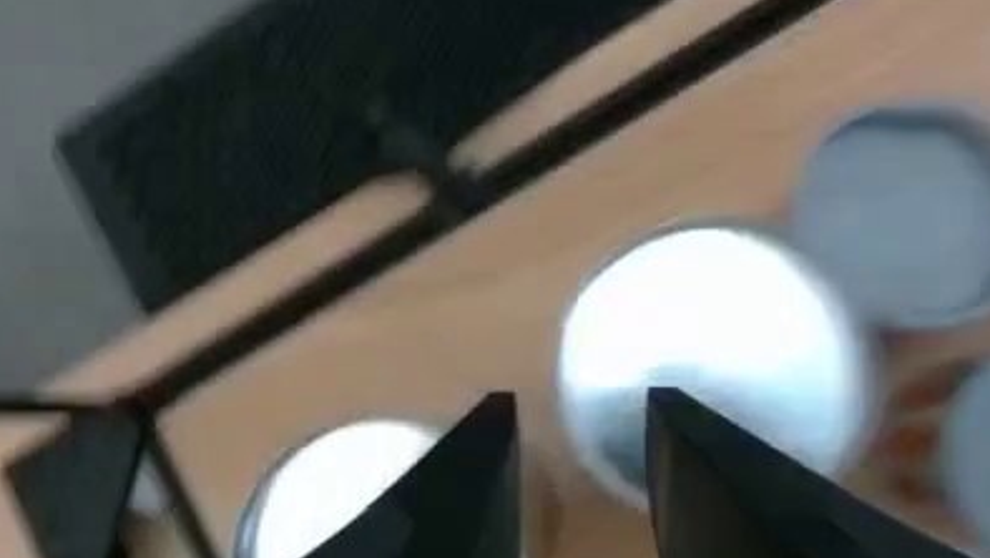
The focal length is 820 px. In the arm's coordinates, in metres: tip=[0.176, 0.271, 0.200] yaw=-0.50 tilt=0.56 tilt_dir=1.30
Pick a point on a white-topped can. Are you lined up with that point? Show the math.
White-topped can: at (714, 350)
Spot straight below the gripper: (597, 434)
Offset right in the image ≈ 0.026 m
Offset up in the image ≈ 0.019 m
Image right, in the arm's axes = (cos(yaw), sin(yaw)) = (cos(-0.50), sin(-0.50)) = (0.878, -0.479)
Image up, in the arm's axes = (-sin(yaw), cos(yaw)) = (0.479, 0.878)
Move = offset right × image right + offset up × image up = 0.026 × (0.878, -0.479) + 0.019 × (0.479, 0.878) = (0.032, 0.004) m
Goal = tip + move = (0.176, 0.271) + (0.032, 0.004) = (0.208, 0.275) m
Distance to move = √(0.032² + 0.004²) = 0.032 m
Lined up (within 0.02 m)? 0.032 ≥ 0.02, so no
